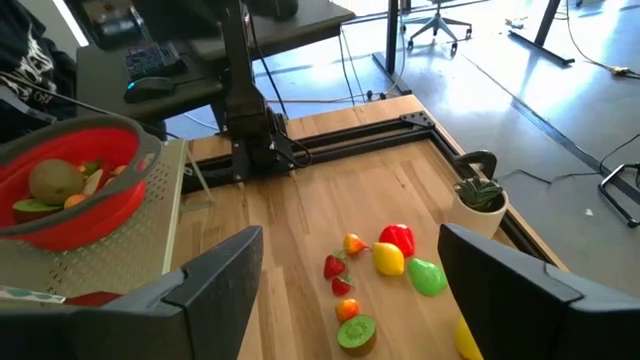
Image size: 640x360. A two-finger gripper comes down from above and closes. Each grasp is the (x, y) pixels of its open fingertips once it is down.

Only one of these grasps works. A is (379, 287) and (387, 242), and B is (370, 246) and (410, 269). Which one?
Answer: B

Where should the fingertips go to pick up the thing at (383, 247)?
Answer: [[363, 253], [412, 272]]

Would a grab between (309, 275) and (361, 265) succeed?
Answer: Yes

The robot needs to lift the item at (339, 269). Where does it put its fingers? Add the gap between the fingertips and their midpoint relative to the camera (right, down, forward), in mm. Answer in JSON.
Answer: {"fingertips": [[315, 262], [364, 280]], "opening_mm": 81, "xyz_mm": [20, 138, 492]}

